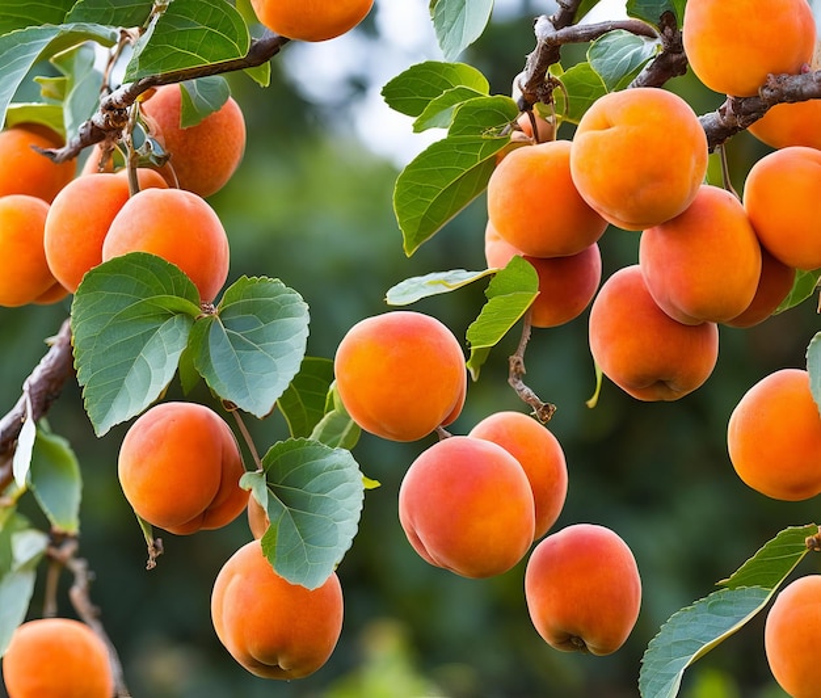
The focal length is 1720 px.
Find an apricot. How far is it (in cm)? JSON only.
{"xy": [639, 156], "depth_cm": 58.5}
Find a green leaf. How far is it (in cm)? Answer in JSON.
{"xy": [130, 333], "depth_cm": 59.7}
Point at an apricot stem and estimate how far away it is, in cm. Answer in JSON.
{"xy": [518, 377], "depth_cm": 65.6}
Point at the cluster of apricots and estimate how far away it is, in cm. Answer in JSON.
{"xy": [484, 484], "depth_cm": 60.1}
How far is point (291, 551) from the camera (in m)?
0.59
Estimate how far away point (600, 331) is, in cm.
65.0
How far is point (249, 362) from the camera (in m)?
0.59
